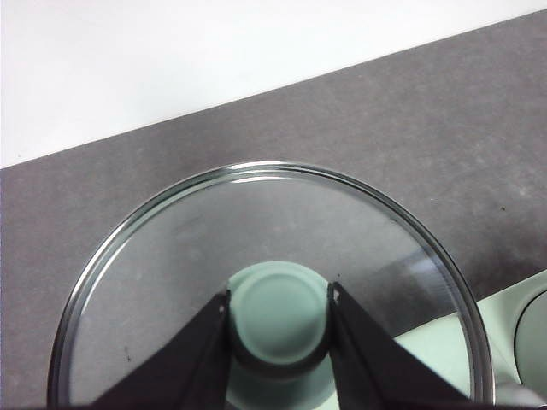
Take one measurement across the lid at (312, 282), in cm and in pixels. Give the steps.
Real size ≈ 14.9 cm
Edges: (77, 284), (463, 281)
Size in the image = √((463 − 77)² + (284 − 281)²) = 386 px
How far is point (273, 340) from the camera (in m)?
0.10
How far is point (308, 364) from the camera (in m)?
0.10
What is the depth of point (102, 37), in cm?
40.2
